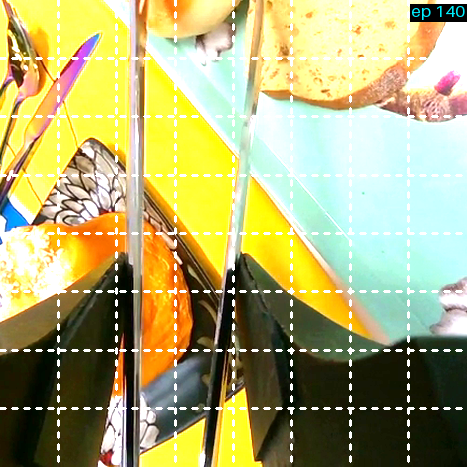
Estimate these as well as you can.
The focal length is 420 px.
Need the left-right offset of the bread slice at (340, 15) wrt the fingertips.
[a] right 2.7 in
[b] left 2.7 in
a
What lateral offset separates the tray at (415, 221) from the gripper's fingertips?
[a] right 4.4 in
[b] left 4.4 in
a
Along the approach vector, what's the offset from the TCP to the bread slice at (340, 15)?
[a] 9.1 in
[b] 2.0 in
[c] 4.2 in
c
